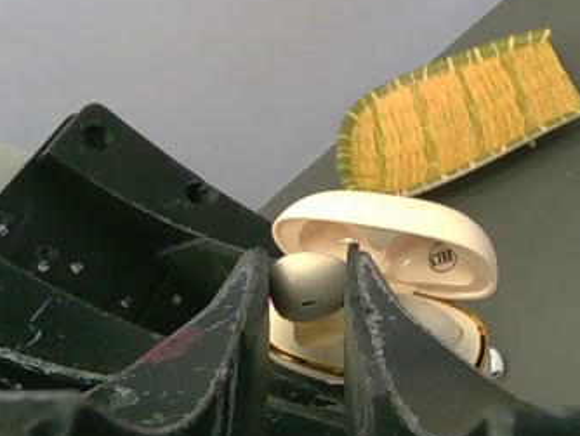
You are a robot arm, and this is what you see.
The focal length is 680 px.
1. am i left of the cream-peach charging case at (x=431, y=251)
yes
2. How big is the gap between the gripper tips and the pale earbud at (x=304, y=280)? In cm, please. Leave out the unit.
0.8
